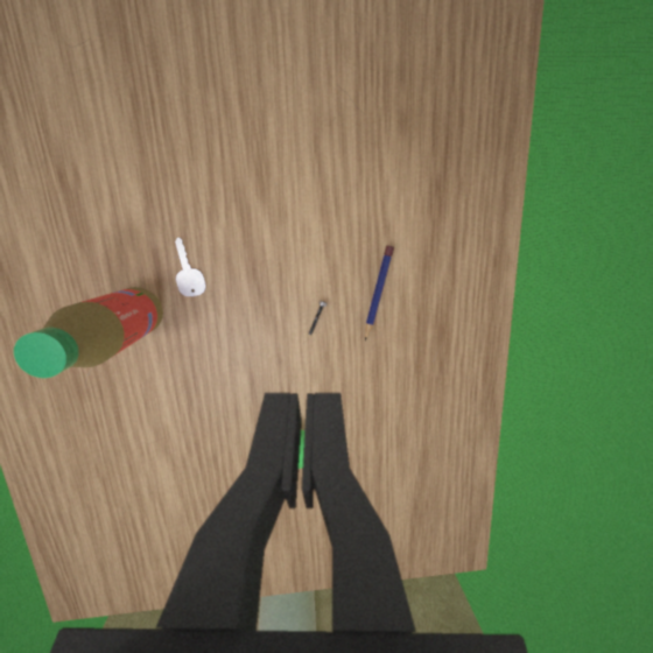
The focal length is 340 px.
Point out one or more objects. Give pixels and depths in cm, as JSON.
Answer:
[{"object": "key", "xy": [189, 275], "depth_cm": 33.3}, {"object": "bottle", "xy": [89, 332], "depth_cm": 23.4}, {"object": "bolt", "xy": [317, 316], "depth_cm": 35.2}, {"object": "pencil", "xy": [379, 288], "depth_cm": 34.8}]

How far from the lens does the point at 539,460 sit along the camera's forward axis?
1228 millimetres

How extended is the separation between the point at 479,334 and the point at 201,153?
34.0cm

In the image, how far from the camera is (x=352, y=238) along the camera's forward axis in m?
0.341

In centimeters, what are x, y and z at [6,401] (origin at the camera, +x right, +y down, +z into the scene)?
(-33.3, 7.8, 35.1)

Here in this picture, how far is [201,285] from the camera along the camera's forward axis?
33.6 centimetres

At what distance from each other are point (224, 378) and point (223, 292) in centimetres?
9.4

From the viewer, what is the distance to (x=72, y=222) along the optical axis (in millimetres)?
315

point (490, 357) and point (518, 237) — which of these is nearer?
point (518, 237)

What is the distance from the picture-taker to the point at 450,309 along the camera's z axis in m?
0.370

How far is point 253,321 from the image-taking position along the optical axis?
13.92 inches

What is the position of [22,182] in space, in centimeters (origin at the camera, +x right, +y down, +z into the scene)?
(-27.3, -12.9, 30.3)

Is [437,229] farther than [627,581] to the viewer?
No

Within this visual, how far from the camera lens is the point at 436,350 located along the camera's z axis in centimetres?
38.1

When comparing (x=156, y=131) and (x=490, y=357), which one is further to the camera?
(x=490, y=357)

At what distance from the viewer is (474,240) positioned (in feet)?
1.159

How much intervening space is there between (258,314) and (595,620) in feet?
6.938

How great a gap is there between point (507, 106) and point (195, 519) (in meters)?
0.560
